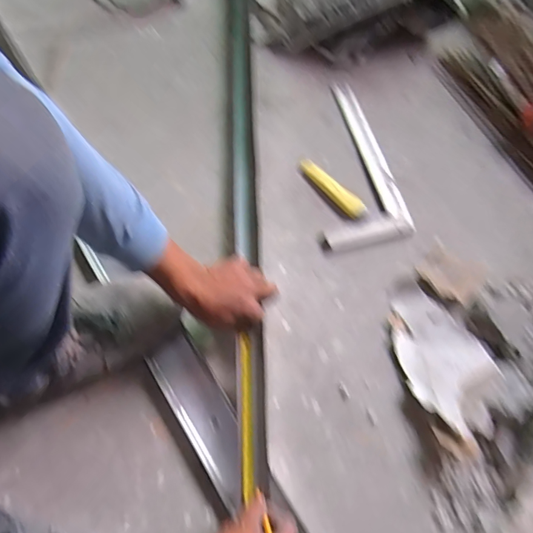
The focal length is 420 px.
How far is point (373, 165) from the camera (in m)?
0.81
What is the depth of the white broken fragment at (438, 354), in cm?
67.0
